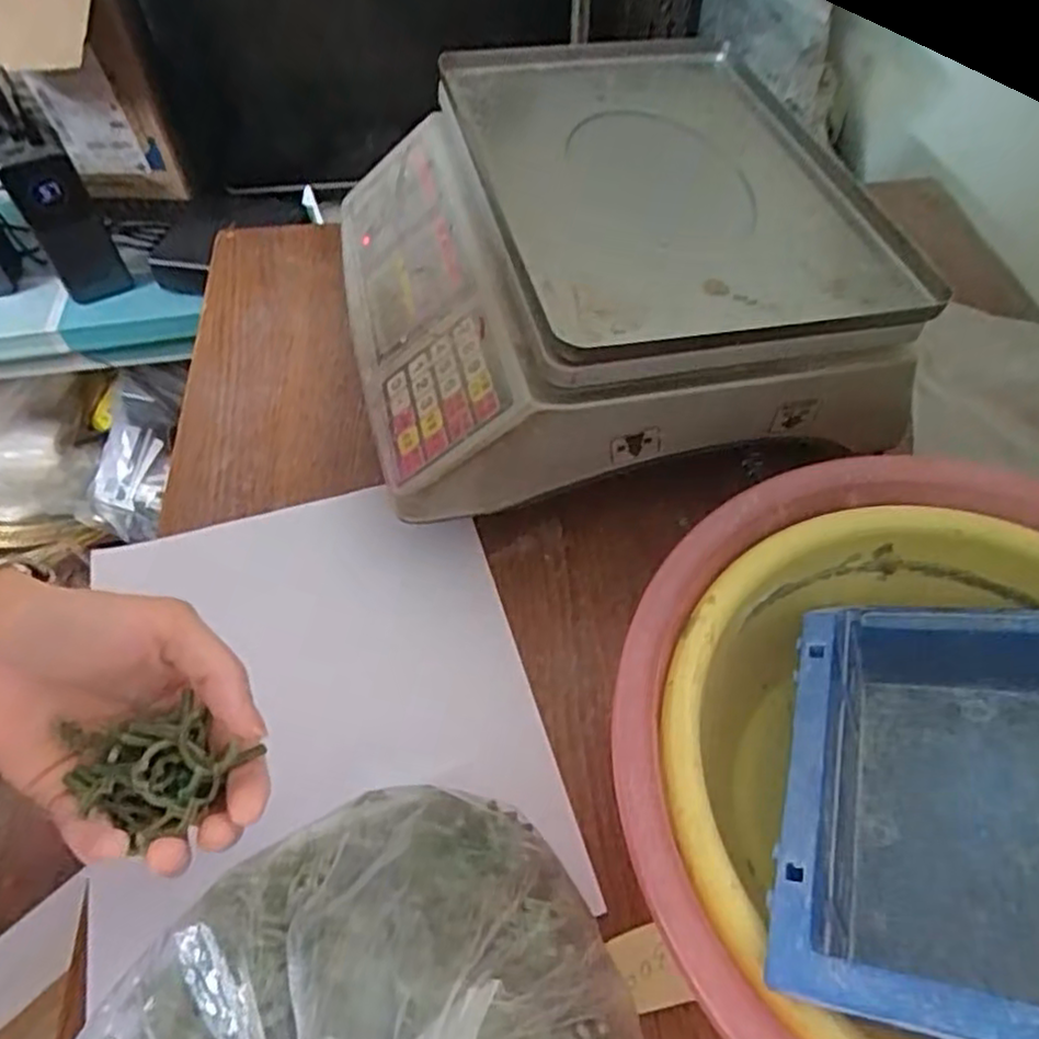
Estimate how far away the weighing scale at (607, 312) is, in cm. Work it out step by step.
Endpoints: (344, 289), (949, 289)
Physical size: about 36.6 cm
Apparent size = 949 - 344 = 605 px
Focal length: about 750 px
Depth = focal length * physical size / apparent size = 750 * 36.6 / 605 = 45.4 cm
